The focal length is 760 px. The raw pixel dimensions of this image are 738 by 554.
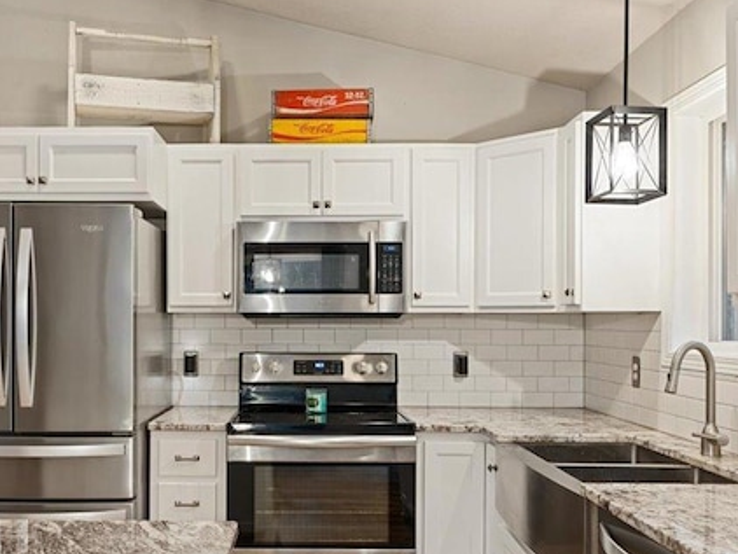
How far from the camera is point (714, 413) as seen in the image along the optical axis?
8.17 feet

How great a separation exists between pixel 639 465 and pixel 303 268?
1.54 metres

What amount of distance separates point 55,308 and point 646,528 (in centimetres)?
208

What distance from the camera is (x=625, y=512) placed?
1752mm

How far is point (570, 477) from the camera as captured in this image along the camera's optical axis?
223cm

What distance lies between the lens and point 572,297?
314 centimetres

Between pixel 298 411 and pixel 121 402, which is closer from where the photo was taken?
pixel 121 402

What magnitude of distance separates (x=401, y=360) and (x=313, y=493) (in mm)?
933

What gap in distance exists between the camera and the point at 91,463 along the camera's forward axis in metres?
2.72

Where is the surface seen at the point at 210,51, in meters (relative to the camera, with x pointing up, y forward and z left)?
(1.04, 3.52, 0.73)

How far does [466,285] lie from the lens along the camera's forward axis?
11.3 feet

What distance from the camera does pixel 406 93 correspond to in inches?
149

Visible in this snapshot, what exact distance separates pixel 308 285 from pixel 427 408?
2.91 feet

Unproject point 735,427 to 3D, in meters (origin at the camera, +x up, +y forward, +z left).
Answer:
(-0.48, 2.55, -1.16)

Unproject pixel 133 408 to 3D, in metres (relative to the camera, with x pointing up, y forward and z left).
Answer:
(-0.50, 2.80, 0.89)

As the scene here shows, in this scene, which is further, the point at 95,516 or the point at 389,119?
the point at 389,119

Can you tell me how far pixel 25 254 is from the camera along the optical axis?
2697mm

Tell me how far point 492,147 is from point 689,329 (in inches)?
43.0

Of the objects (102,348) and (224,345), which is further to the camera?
(224,345)

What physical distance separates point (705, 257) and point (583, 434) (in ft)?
2.67

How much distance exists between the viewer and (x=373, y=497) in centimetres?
305
